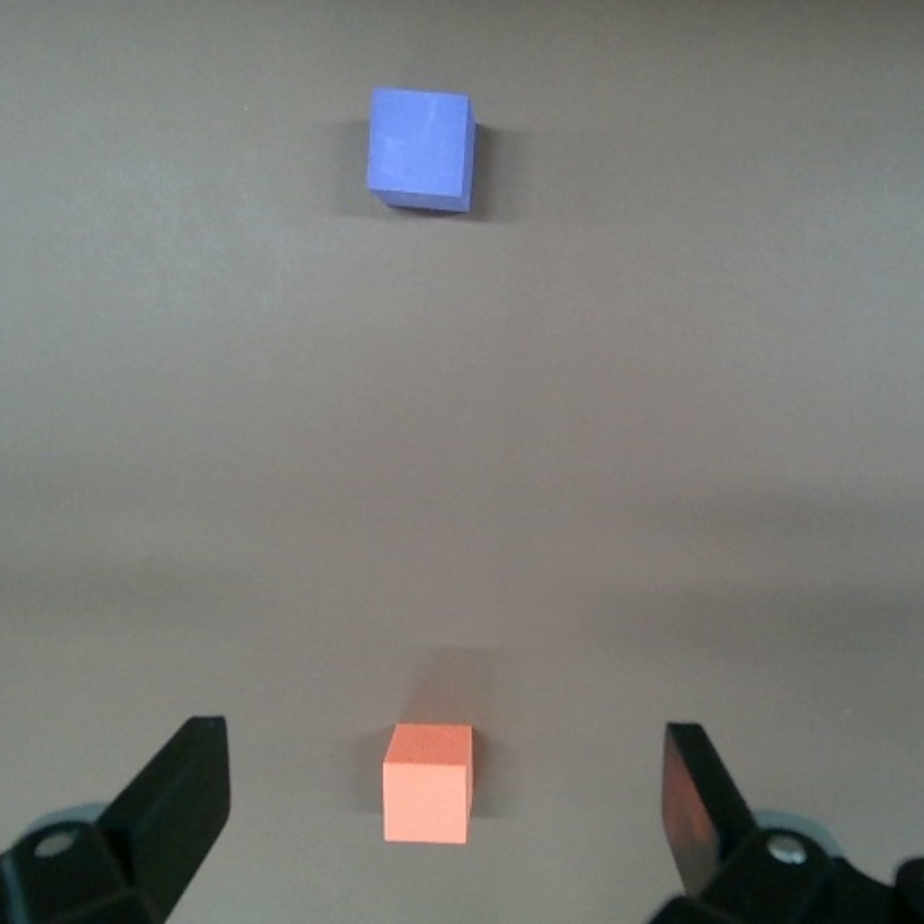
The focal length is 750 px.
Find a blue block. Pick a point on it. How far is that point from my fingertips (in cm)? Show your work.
Where the fingertips would meet: at (452, 736), depth ≈ 16.4 cm
Blue block: at (422, 133), depth ≈ 45.3 cm
Ahead = object depth - fingertip depth = 45.3 - 16.4 = 28.9 cm
Right of the fingertips ≈ -3.7 cm
Down from the fingertips ≈ -26.2 cm
Straight-line distance = √(ahead² + right² + down²) = √(28.9² + (-3.7)² + (-26.2)²) = 39.2 cm
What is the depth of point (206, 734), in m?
0.140
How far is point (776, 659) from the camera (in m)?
0.570
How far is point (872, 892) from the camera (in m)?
0.102
